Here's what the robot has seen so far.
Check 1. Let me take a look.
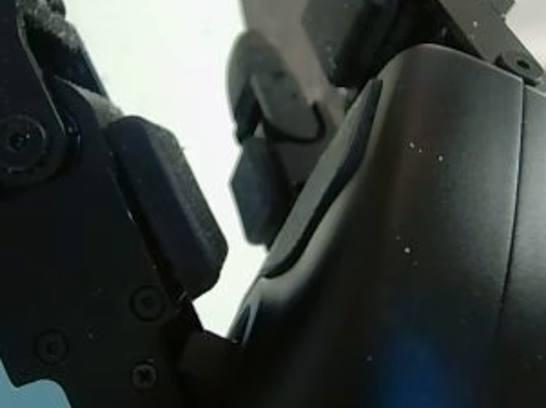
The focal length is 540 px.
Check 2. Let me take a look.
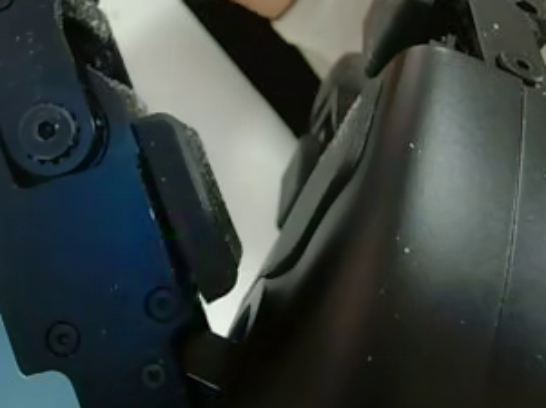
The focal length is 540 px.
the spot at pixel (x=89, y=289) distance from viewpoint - 6.9 cm.
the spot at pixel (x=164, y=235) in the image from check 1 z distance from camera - 7.1 cm.
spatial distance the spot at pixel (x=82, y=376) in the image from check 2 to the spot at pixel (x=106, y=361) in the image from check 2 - 0.3 cm.
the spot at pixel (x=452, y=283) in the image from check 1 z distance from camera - 6.0 cm.
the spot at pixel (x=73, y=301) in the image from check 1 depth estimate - 6.7 cm.
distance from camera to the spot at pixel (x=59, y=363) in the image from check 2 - 6.8 cm.
